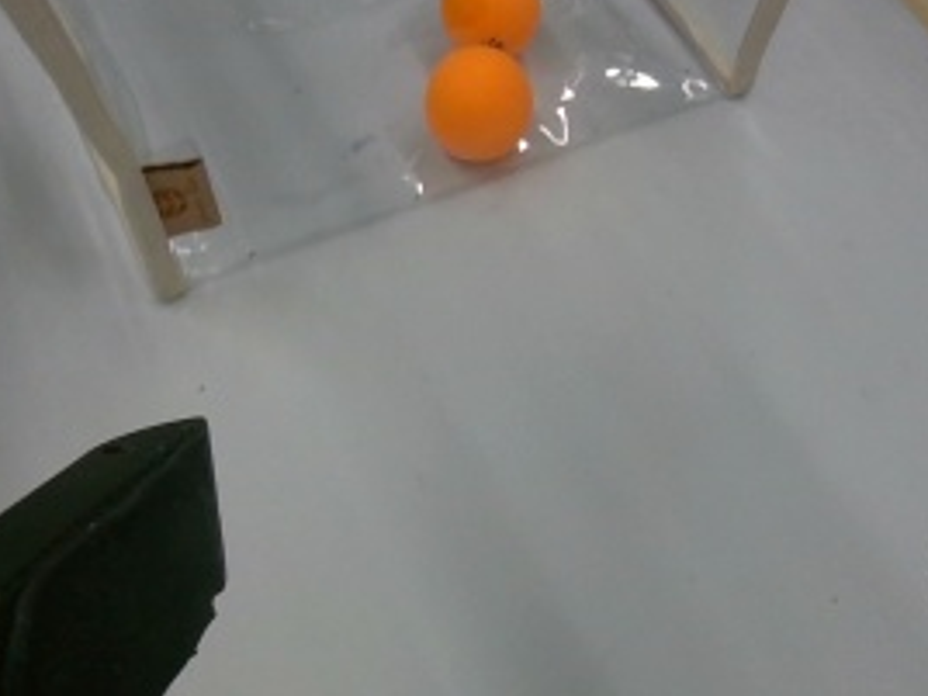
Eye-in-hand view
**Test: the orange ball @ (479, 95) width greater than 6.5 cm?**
no

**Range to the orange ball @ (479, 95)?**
27 cm

